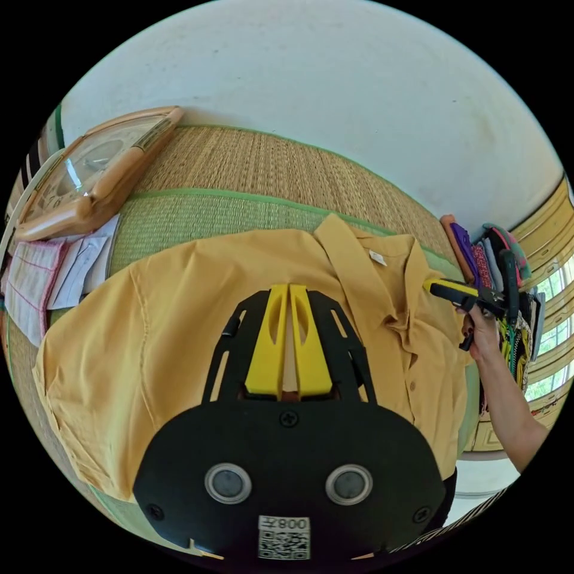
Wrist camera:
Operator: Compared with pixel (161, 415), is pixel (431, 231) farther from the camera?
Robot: Yes.
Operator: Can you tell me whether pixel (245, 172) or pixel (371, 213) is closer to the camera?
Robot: Pixel (245, 172).
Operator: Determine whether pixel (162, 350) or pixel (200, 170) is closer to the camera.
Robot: Pixel (162, 350).
